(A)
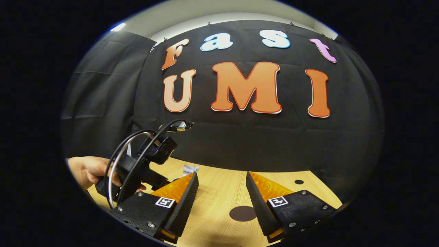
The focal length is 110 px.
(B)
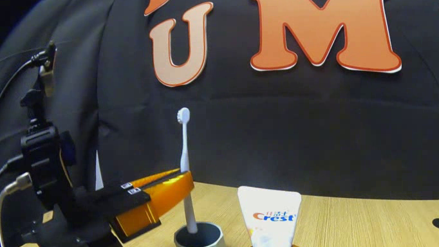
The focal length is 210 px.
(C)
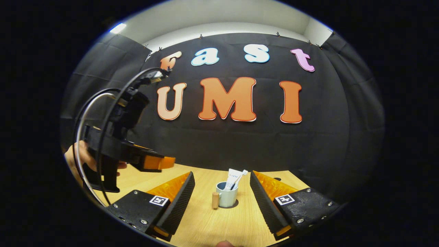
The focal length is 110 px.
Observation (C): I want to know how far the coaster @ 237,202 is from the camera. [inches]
13.1in.

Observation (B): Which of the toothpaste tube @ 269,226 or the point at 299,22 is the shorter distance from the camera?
The toothpaste tube @ 269,226.

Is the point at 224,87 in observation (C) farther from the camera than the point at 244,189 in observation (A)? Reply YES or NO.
YES.

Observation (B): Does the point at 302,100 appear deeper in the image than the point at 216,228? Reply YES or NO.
YES.

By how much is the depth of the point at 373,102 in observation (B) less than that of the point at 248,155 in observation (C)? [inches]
10.9in.

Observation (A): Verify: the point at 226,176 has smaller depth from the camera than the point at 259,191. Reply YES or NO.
NO.

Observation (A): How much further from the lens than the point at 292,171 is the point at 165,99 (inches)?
7.2in.

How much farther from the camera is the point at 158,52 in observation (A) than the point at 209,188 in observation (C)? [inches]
7.3in.

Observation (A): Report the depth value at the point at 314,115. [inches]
15.4in.

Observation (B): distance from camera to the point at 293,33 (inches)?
16.5in.

